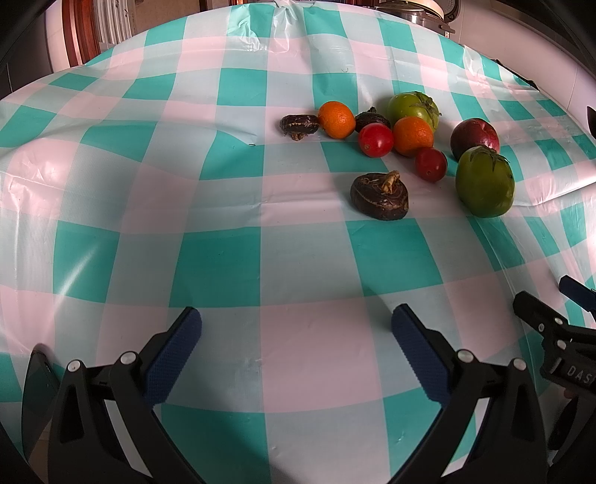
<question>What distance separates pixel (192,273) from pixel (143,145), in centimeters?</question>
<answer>10.7 centimetres</answer>
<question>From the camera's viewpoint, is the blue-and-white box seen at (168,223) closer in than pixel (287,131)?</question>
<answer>I don't see a blue-and-white box.</answer>
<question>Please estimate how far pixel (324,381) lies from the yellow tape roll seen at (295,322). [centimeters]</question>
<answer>I don't see the yellow tape roll anywhere in the frame.</answer>
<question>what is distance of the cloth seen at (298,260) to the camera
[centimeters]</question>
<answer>13.8 centimetres</answer>
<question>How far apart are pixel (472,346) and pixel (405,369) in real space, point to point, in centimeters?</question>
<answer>5.0 centimetres</answer>
